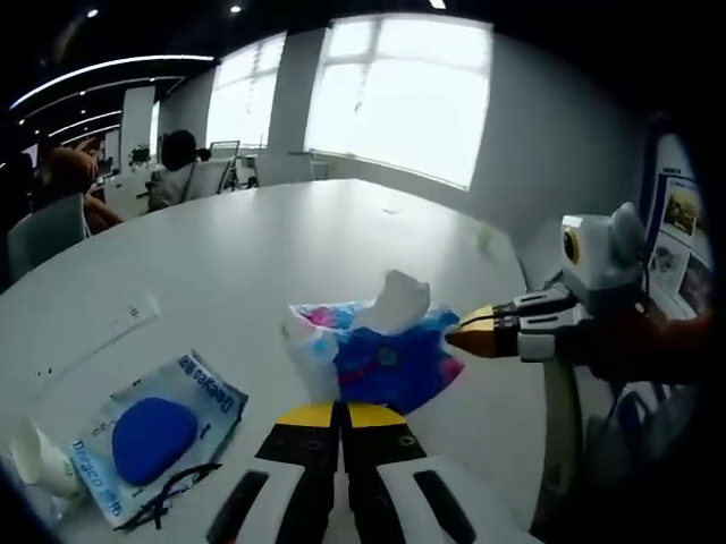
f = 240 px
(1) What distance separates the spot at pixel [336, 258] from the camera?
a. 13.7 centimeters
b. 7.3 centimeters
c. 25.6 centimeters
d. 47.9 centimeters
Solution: d
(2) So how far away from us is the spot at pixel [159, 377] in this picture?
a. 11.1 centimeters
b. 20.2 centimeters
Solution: b
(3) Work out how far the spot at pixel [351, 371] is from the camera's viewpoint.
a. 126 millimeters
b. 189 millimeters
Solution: a
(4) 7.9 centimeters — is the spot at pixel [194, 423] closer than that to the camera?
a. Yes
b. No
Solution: b
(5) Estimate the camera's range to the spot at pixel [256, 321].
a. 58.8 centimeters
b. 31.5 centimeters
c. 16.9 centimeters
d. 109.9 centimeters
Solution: b
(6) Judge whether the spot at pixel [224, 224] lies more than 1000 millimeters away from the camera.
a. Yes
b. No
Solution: b
